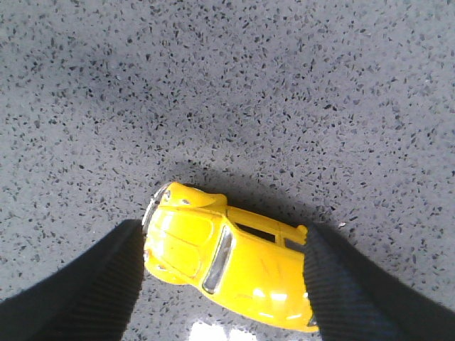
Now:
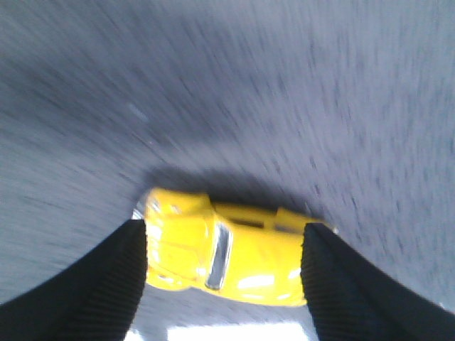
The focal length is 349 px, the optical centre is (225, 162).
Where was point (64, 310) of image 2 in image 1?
on the gripper
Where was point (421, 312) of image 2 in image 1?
on the gripper
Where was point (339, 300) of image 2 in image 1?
on the gripper
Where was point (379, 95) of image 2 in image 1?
out of view
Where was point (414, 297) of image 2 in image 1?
on the gripper
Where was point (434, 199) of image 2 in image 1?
out of view
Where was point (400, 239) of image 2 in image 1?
out of view
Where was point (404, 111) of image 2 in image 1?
out of view
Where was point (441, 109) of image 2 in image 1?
out of view
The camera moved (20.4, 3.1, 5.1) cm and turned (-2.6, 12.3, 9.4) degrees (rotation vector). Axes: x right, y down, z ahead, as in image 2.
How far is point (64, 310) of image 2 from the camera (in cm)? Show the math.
Match in image 1: it moves with the camera, so can't triangulate
Depth by eye: about 6.5 cm
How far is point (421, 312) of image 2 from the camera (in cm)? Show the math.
Match in image 1: it moves with the camera, so can't triangulate
Depth by eye: about 6.6 cm
